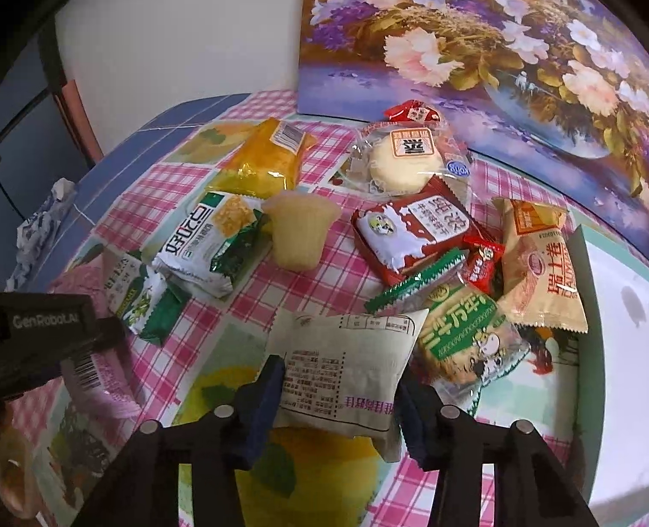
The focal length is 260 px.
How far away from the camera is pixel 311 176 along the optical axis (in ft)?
0.73

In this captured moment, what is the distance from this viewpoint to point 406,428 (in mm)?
75

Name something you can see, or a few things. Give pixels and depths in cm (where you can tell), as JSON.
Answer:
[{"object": "green-white cracker pack", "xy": [209, 243], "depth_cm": 15.0}, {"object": "yellow bag", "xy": [265, 162], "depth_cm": 17.5}, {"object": "red pack", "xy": [408, 235], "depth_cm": 14.1}, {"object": "white box", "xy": [620, 333]}, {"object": "beige snack packet", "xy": [346, 367], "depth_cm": 9.7}, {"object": "green pack", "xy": [466, 333], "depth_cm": 10.8}]

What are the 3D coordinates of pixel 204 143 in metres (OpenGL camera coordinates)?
(-0.160, 0.165, -0.300)

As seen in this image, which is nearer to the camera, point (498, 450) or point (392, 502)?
point (498, 450)

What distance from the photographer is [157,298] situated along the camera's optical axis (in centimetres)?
13.4

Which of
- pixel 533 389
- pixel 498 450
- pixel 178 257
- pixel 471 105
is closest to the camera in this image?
pixel 498 450

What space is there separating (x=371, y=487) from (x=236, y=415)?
7.5cm

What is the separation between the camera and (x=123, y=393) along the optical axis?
10.6cm

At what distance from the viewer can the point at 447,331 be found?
0.361 feet

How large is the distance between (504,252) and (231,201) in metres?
0.18

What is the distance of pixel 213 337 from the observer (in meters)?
0.14

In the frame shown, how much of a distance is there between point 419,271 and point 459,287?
2.4 cm

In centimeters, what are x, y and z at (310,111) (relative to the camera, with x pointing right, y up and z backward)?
(-2.0, 20.4, -30.9)

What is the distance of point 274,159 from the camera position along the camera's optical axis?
0.584 feet

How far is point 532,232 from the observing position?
0.13 metres

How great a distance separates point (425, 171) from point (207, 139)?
28.7cm
